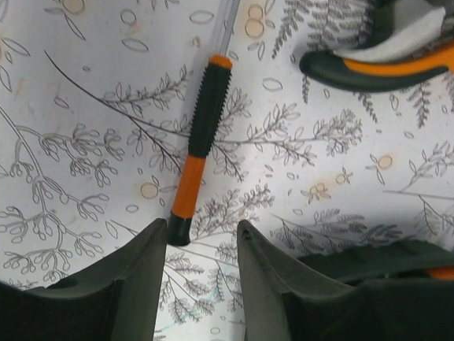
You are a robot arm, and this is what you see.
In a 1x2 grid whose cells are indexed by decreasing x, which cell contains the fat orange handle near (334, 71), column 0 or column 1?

Column 0

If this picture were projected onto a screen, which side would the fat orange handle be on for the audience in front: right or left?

Right

